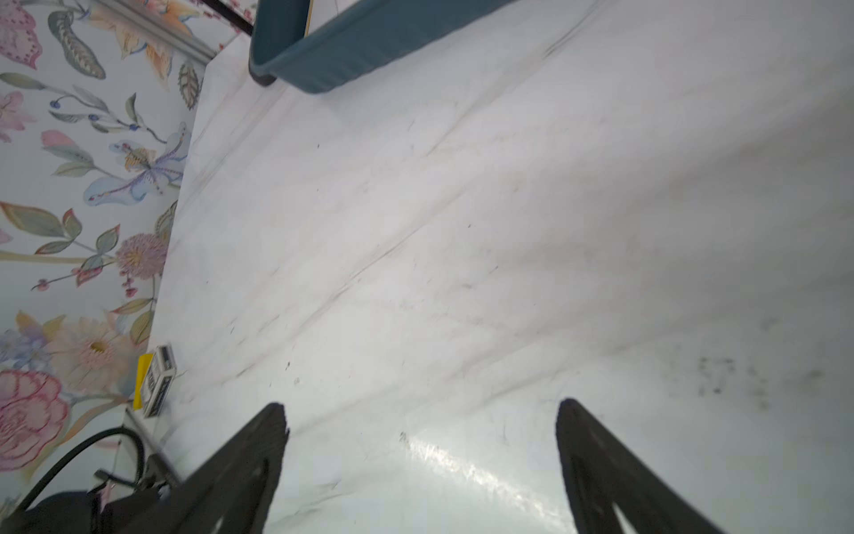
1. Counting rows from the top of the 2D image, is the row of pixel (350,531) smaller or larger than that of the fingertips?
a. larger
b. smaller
a. larger
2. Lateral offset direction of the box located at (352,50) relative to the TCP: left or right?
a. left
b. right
a. left
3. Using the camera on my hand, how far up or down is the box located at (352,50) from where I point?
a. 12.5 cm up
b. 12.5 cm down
a. 12.5 cm up
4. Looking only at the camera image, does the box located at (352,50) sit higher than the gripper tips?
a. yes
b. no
a. yes
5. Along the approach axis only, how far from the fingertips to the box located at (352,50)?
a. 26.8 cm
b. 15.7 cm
a. 26.8 cm
